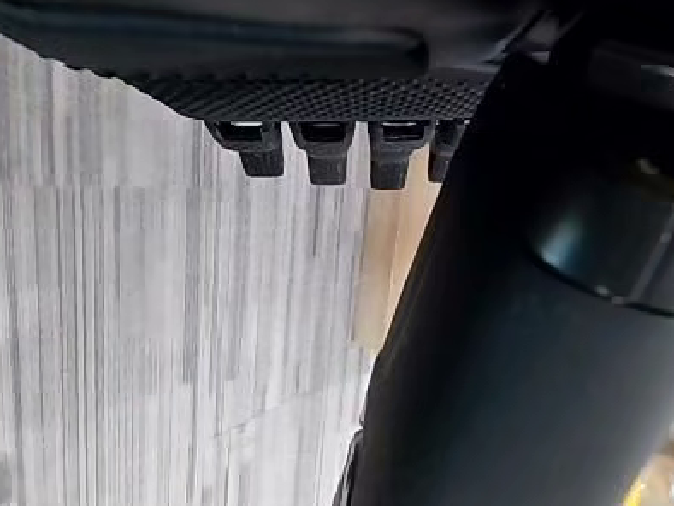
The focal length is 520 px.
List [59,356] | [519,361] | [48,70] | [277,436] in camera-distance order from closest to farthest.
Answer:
[519,361]
[48,70]
[59,356]
[277,436]

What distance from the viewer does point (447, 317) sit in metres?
0.067

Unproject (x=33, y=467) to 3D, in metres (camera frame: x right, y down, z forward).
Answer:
(-0.374, 0.265, 0.677)

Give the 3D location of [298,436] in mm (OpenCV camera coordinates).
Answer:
(-79, 387, 1114)

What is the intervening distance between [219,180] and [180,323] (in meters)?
0.222

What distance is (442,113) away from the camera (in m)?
0.095

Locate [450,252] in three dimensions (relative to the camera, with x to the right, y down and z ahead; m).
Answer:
(0.015, 0.000, 0.066)

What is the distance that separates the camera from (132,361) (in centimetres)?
74.9

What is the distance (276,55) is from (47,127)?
0.607 metres

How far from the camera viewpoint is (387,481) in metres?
0.083

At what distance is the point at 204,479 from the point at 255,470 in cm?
13.3

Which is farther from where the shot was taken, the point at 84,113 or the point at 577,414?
the point at 84,113

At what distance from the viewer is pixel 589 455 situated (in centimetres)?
6.7

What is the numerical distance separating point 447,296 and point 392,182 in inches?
4.77

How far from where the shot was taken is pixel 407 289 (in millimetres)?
78

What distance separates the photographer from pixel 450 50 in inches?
2.40

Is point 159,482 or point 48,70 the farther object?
point 159,482

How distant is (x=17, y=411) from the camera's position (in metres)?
0.641

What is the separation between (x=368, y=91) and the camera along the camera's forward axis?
0.086 meters

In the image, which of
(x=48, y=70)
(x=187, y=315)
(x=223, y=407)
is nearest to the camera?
(x=48, y=70)

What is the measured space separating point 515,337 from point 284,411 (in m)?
1.047

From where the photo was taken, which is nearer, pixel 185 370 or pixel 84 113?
pixel 84 113
